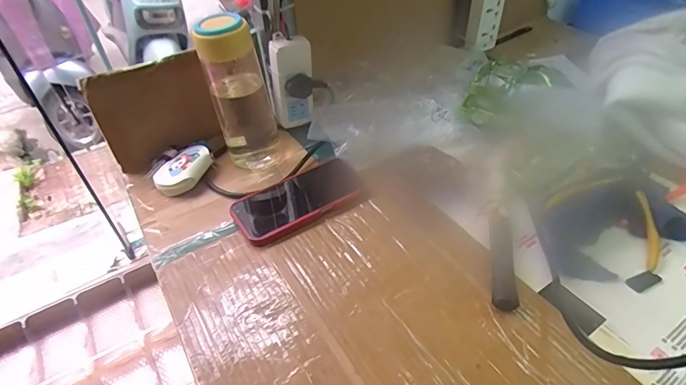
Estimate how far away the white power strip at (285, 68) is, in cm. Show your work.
Opposite edges: (282, 36), (289, 127)
Actual span ~ 13.3 cm
Span in pixels = sqrt((289 - 282)**2 + (127 - 36)**2) = 91 px
Focal length ~ 420 px
Depth = focal length * actual span / span in pixels = 420 * 13.3 / 91 = 61.4 cm
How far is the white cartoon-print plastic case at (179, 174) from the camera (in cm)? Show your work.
Opposite edges: (157, 189), (210, 151)
Actual span ~ 8.8 cm
Span in pixels = sqrt((210 - 157)**2 + (189 - 151)**2) = 65 px
Depth = focal length * actual span / span in pixels = 420 * 8.8 / 65 = 56.9 cm
